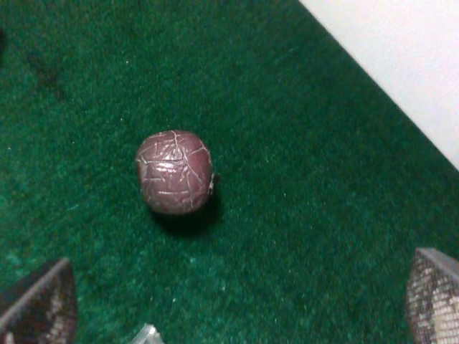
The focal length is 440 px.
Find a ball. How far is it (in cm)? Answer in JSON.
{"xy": [173, 173], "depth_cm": 28.0}
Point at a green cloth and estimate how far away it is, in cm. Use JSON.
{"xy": [323, 214], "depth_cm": 35.6}
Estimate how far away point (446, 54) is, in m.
0.362
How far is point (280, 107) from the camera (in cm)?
37.1
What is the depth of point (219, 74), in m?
0.367
